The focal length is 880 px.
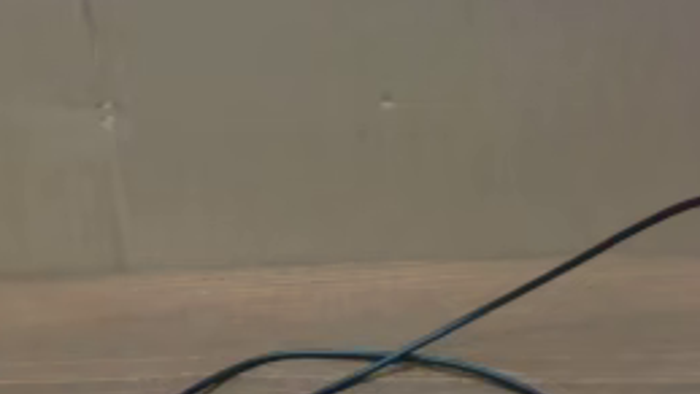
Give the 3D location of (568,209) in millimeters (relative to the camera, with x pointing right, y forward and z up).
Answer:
(147, 632, -10)

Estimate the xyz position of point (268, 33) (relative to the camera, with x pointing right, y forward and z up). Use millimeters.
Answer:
(-55, 592, 107)

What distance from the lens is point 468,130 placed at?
2.015ft

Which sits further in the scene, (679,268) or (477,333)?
(679,268)

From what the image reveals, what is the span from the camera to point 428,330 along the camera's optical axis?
535mm

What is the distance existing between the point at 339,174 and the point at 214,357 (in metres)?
0.171

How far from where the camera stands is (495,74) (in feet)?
1.979

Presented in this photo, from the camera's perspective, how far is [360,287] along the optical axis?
0.598 metres

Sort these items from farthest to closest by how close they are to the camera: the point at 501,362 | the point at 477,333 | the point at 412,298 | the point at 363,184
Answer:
the point at 363,184 → the point at 412,298 → the point at 477,333 → the point at 501,362

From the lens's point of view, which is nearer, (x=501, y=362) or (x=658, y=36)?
(x=501, y=362)

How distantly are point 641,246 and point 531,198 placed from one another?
0.273 ft

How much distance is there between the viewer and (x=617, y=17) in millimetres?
594

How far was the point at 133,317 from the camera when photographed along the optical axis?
564 millimetres

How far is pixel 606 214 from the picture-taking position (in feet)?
2.080

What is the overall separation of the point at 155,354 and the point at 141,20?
0.741 ft

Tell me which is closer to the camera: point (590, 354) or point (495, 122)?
point (590, 354)

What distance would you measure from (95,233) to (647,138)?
1.263 ft

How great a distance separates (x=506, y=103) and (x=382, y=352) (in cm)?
19.9

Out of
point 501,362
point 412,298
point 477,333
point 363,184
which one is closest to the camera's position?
point 501,362

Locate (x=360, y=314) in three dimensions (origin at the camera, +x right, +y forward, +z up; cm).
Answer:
(0.6, 55.8, -7.5)

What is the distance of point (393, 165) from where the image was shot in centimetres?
62.0

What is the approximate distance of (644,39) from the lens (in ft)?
1.963

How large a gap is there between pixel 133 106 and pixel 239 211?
105 mm
